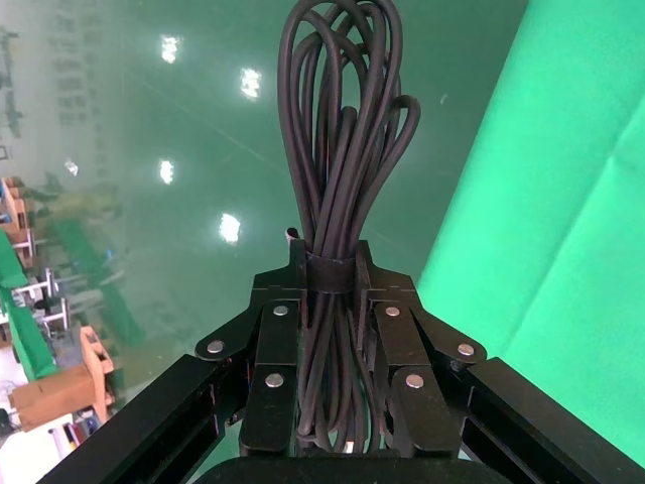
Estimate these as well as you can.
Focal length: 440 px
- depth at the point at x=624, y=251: 35.2 cm
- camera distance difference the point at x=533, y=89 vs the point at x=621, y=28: 4.9 cm
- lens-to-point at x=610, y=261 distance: 36.0 cm
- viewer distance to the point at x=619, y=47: 32.8 cm
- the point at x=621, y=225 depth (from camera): 35.0 cm
